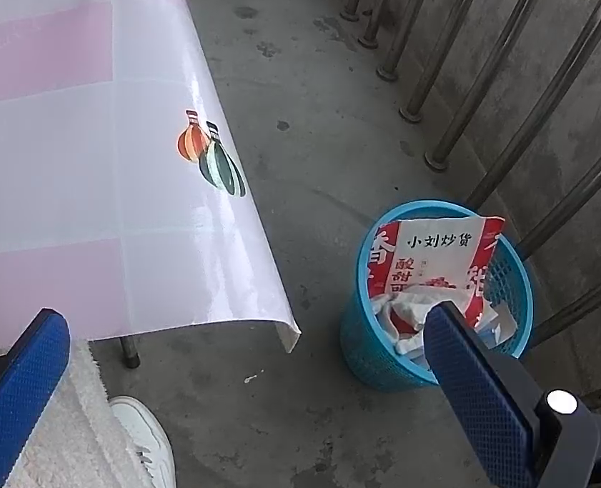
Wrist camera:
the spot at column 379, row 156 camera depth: 93 cm
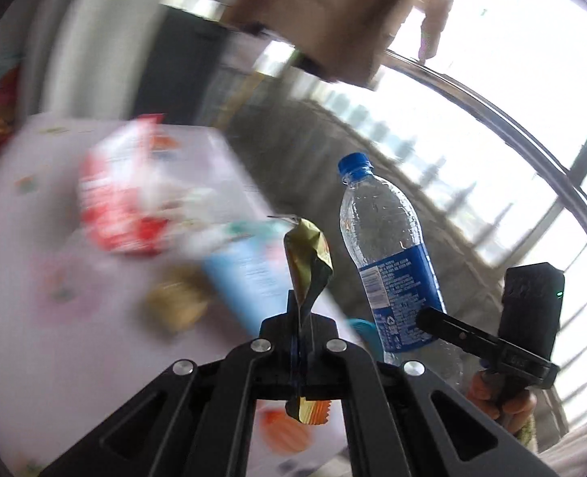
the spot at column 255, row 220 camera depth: 46 cm
